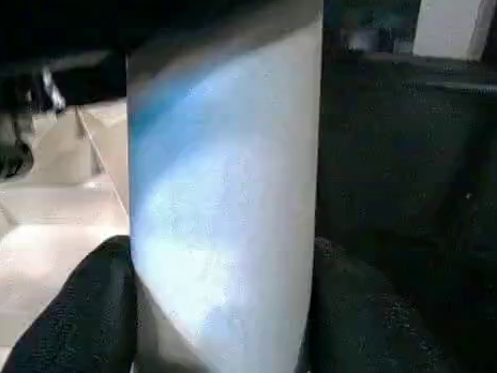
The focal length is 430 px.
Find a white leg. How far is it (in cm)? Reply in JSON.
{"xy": [225, 95], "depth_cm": 7.6}
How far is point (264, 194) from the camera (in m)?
0.08
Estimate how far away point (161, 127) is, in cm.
8.2
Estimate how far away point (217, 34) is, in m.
0.07
